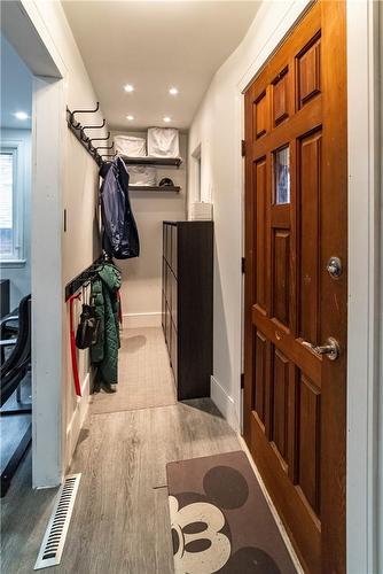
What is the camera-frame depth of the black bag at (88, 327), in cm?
205.3
